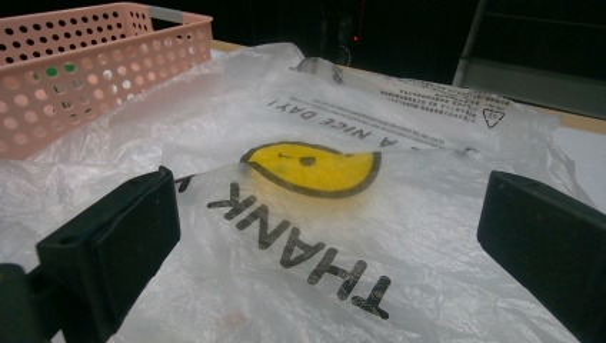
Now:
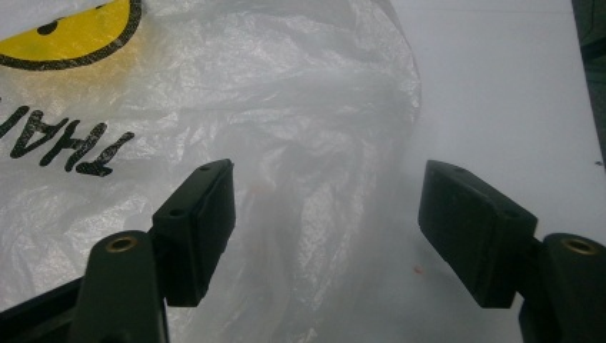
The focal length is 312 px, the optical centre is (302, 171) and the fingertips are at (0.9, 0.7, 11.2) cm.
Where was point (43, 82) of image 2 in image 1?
[299, 203]
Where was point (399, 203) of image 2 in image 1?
out of view
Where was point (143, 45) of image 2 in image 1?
[380, 195]
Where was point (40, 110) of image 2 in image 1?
[298, 228]
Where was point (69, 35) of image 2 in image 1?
[324, 170]
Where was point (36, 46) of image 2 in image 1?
[299, 173]
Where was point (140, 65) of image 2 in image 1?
[380, 213]
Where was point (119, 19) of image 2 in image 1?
[362, 169]
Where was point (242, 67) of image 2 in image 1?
[474, 244]
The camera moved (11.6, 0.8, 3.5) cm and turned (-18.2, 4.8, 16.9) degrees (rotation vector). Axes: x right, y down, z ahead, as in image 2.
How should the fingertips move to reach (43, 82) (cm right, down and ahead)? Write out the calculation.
In image 1: (299, 203)
Lens distortion: small
With the camera's turn undone = (299, 203) rotated by (18.2, -4.8, -16.9) degrees = (267, 108)
Shift in x = 267 − 43 = 224 px
Pixels from centre = 267 − 302 = -35 px
Depth = (focal length × move right − pixels from centre × move ahead) ÷ shift = (312 × 11.6 − (-35) × 3.5) ÷ 224 = (3619.2 − (-122.5)) ÷ 224 = 3741.7 ÷ 224 = 16.7 cm
Right of the camera = (x − centre x) × depth ÷ focal length = (43 − 302) × 16.7 ÷ 312 = -13.9 cm
Down from the camera = (y − centre y) × depth ÷ focal length = (82 − 171) × 16.7 ÷ 312 = -4.8 cm
From the fingertips = (right, down, depth) − fingertips = (-13.9, -4.8, 16.7) − (0.9, 0.7, 11.2) = (-14.8, -5.5, 5.5) cm
Between the fingers? no
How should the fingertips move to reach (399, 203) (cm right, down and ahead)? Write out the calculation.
In image 1: out of view, so can't triangulate
Depth by eye ≈ 11.6 cm
Right of the camera = (x − centre x) × depth ÷ focal length = (399 − 302) × 11.6 ÷ 312 = 3.6 cm
Down from the camera = (y − centre y) × depth ÷ focal length = (203 − 171) × 11.6 ÷ 312 = 1.2 cm
From the fingertips = (right, down, depth) − fingertips = (3.6, 1.2, 11.6) − (0.9, 0.7, 11.2) = (2.7, 0.5, 0.4) cm
Between the fingers? maybe
